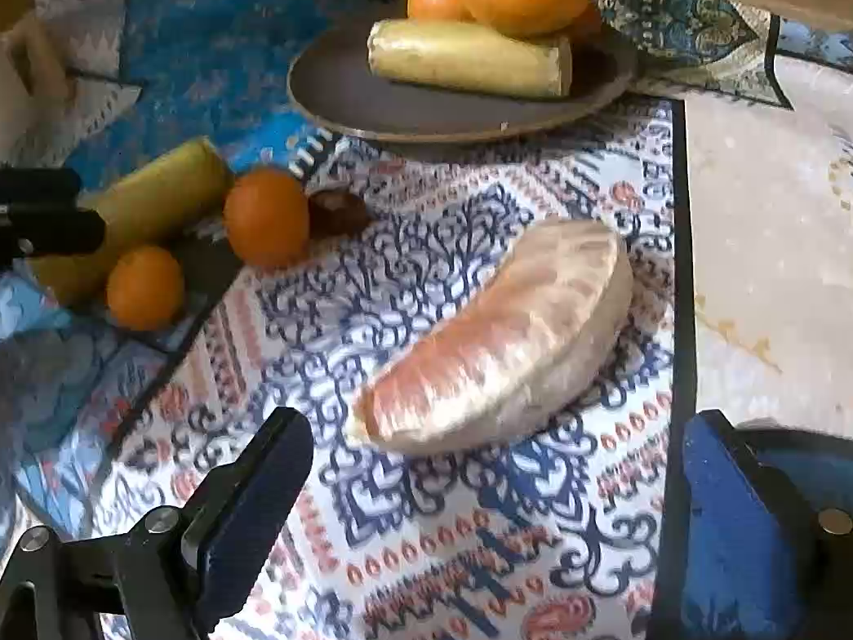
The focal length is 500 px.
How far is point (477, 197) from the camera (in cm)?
20.6
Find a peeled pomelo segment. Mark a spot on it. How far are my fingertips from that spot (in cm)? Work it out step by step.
Where the fingertips would meet: pixel (500, 422), depth ≈ 12.9 cm
Peeled pomelo segment: pixel (534, 337), depth ≈ 13.1 cm
Forward = object depth - fingertip depth = 13.1 - 12.9 = 0.2 cm
Right of the fingertips ≈ 0.9 cm
Down from the fingertips ≈ -2.3 cm
Straight-line distance = √(forward² + right² + down²) = √(0.2² + 0.9² + (-2.3)²) = 2.5 cm
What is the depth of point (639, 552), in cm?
10.7
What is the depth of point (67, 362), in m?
0.149
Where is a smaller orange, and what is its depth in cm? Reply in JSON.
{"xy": [144, 290], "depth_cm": 15.2}
